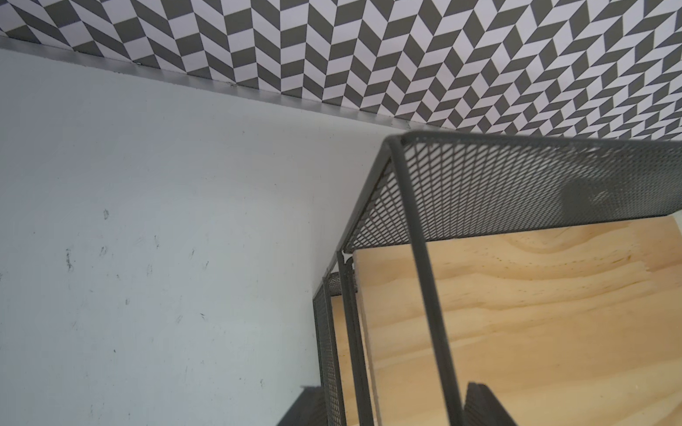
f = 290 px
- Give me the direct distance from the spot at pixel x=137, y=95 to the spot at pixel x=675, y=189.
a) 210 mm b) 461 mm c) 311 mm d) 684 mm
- b) 461 mm
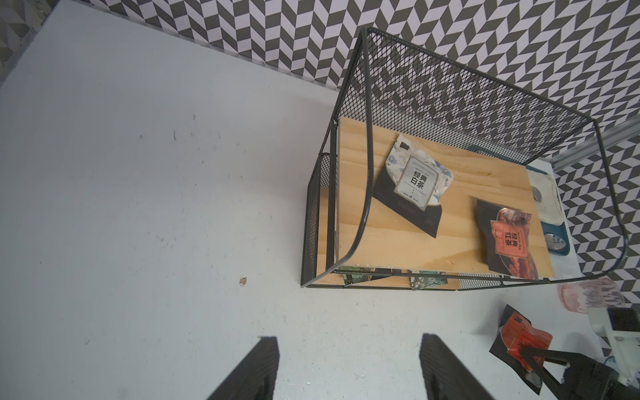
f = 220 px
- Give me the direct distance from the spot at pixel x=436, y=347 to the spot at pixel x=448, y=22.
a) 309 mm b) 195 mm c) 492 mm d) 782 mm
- c) 492 mm
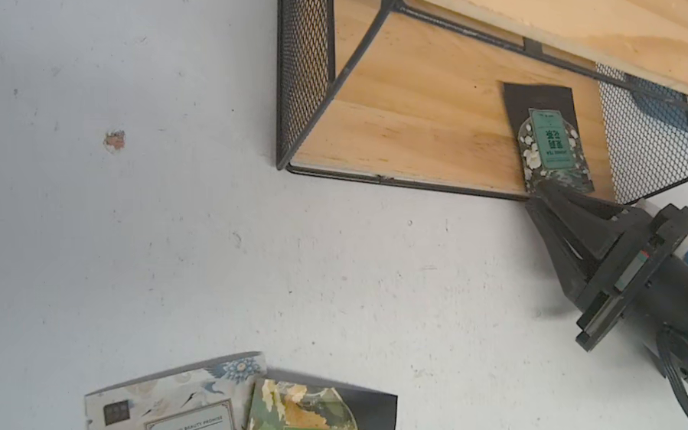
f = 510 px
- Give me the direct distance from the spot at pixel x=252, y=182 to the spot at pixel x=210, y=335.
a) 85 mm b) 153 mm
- a) 85 mm
